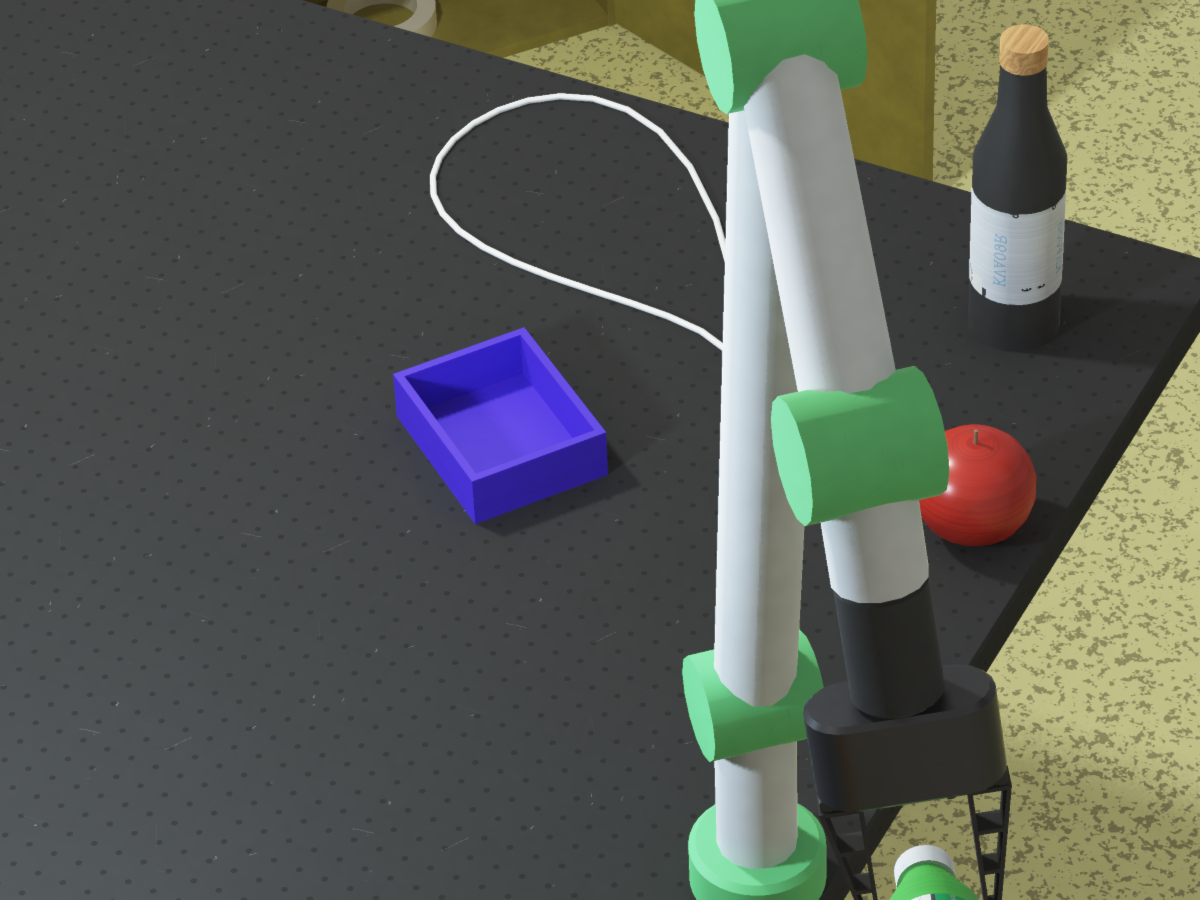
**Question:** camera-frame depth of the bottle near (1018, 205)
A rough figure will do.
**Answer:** About 2.7 metres.

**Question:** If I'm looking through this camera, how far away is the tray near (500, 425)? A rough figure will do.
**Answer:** About 2.8 metres.

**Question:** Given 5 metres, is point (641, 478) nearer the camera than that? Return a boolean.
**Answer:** True

